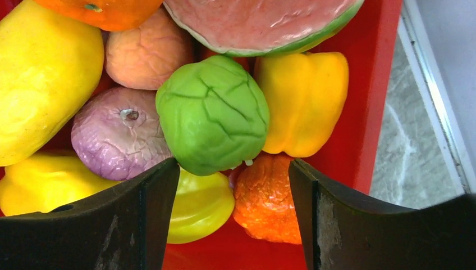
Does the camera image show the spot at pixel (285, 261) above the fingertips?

no

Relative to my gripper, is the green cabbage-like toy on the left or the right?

left

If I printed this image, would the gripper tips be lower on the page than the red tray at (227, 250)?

no

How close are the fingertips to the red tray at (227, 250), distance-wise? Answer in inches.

roughly 3.8 in

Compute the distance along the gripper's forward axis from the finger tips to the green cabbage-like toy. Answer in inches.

roughly 0.5 in

